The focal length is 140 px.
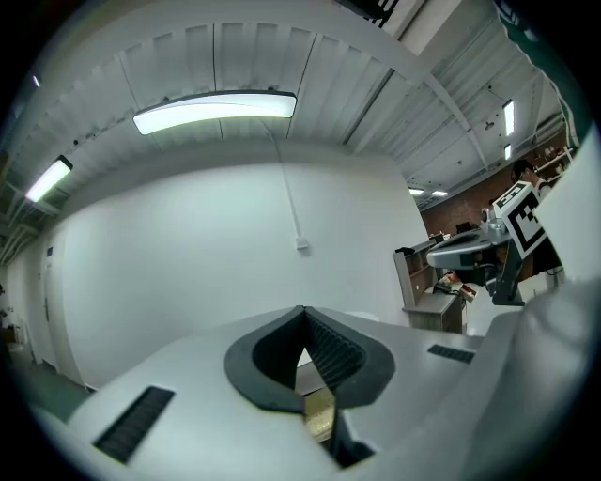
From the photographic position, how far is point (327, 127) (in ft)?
4.372

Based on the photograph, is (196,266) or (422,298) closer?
(196,266)

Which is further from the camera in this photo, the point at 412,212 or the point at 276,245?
the point at 412,212

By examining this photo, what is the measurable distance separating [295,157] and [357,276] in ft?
4.204

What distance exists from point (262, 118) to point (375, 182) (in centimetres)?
141.8

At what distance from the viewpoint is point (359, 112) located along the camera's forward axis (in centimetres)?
116.4

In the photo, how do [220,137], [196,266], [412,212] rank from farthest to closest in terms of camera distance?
[412,212] > [220,137] > [196,266]

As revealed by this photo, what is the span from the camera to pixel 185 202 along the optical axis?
0.926 meters

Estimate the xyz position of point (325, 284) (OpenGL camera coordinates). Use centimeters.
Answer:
(18.6, -35.8, -105.3)

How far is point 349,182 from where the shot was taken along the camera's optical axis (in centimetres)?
141.4

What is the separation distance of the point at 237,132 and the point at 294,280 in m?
1.489

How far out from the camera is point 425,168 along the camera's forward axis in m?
2.274

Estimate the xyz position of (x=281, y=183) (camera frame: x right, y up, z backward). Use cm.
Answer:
(-17.6, 47.8, -119.4)

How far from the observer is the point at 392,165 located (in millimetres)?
1786

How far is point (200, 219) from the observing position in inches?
36.69

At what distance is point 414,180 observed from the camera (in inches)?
108.16

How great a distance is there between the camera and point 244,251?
96.5cm

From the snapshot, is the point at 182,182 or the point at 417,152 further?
the point at 417,152

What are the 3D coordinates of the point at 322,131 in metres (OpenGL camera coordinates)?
(0.241, 1.209, -1.371)

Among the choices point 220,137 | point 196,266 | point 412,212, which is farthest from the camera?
point 412,212

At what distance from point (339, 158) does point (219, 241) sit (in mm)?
1506

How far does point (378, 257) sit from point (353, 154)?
4.240ft

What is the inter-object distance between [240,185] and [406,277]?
5.707 ft
